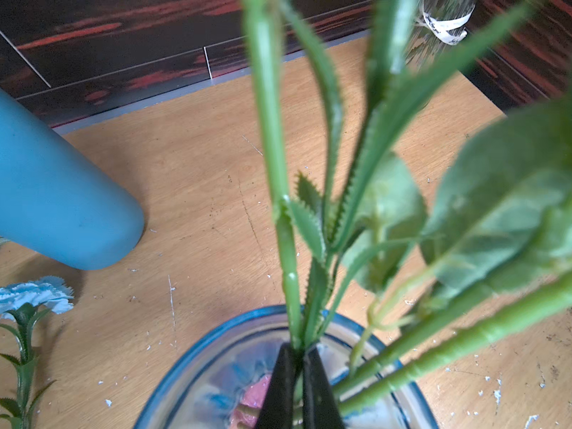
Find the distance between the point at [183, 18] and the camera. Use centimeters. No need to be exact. 35 centimeters
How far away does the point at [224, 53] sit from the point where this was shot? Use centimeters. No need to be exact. 42 centimeters
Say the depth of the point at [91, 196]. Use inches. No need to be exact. 9 inches
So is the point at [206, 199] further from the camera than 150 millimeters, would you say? yes
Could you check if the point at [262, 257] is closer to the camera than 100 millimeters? no
